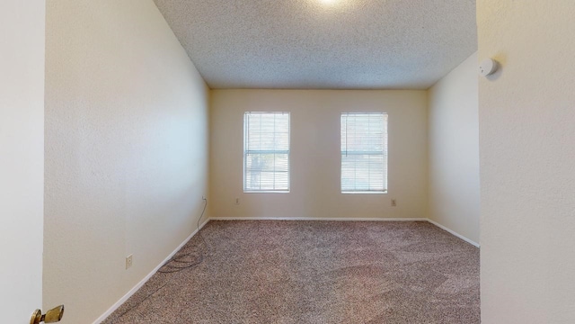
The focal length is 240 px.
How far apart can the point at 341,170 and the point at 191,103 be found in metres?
2.71

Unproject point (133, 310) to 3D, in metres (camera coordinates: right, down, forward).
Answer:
(-1.10, 1.06, 1.68)

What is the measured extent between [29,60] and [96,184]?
1183 mm

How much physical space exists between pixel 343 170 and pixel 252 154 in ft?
5.60

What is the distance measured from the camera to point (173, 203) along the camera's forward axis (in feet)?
8.84

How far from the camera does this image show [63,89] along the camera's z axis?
1281mm

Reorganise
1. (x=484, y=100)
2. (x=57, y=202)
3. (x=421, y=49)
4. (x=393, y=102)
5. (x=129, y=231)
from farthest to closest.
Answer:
(x=393, y=102) > (x=421, y=49) > (x=129, y=231) > (x=57, y=202) > (x=484, y=100)

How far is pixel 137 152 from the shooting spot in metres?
1.94

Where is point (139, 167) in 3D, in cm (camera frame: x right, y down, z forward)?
(-124, 5, 197)

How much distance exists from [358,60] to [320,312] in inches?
116

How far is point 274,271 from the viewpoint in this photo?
228 centimetres

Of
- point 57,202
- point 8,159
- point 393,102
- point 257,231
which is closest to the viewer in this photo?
point 8,159

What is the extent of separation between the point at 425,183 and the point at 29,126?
15.7ft

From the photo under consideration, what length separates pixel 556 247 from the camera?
71 cm

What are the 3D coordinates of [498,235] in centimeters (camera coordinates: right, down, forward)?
(82, 28, 92)

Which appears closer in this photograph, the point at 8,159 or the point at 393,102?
the point at 8,159

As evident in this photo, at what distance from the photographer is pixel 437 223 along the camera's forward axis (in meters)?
3.88

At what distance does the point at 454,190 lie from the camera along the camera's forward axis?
342 centimetres

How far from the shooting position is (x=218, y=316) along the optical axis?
1.63 m

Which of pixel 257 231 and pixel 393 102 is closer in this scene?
pixel 257 231

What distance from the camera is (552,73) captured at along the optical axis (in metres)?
0.72

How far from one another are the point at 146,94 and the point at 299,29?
1664mm

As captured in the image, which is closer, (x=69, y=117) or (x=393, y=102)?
(x=69, y=117)
